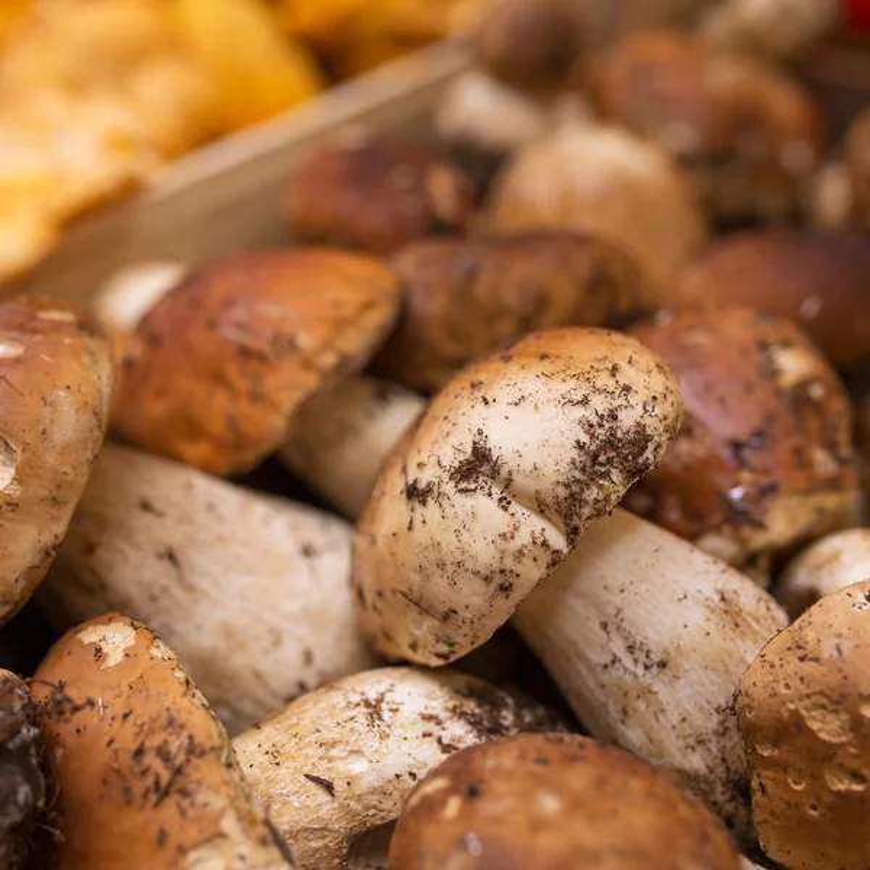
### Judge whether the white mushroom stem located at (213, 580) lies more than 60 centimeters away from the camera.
No

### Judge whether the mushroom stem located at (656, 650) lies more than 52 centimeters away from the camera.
No

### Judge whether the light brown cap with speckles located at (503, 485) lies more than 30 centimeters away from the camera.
No

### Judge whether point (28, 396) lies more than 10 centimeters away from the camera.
Yes

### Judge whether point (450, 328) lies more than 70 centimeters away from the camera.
No

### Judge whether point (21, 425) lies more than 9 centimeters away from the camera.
Yes

